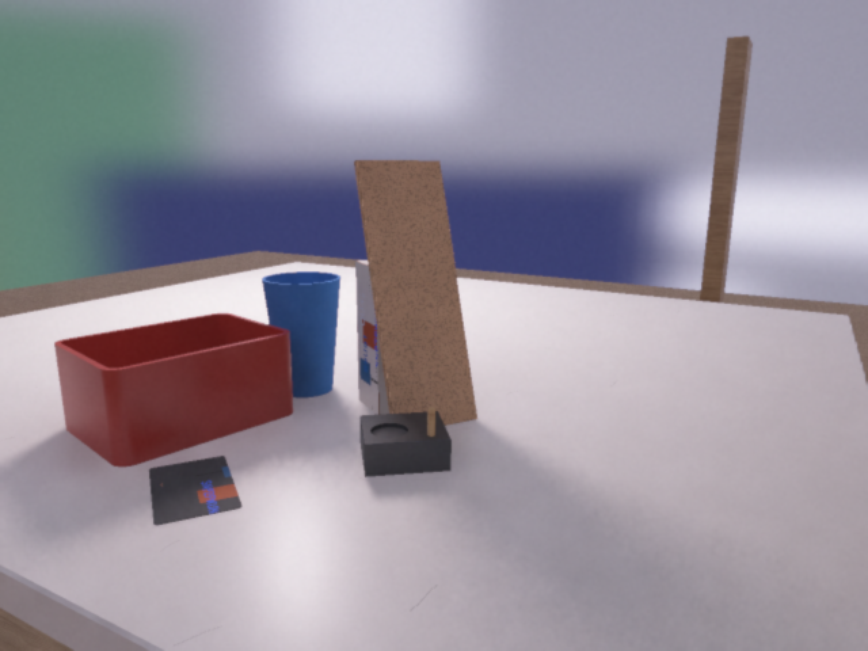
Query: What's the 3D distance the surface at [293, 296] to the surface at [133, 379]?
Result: 16.4 centimetres
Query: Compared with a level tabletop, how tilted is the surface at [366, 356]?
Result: 90°
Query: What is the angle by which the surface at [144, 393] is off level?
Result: 90°
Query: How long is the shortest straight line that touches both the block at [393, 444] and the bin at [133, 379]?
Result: 9.3 centimetres
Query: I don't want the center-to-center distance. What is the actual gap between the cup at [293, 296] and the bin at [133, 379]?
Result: 1.0 centimetres
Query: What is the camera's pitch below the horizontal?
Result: 14°
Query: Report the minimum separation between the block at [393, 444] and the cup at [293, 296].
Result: 12.1 centimetres
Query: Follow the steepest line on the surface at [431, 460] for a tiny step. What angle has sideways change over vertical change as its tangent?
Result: 0°
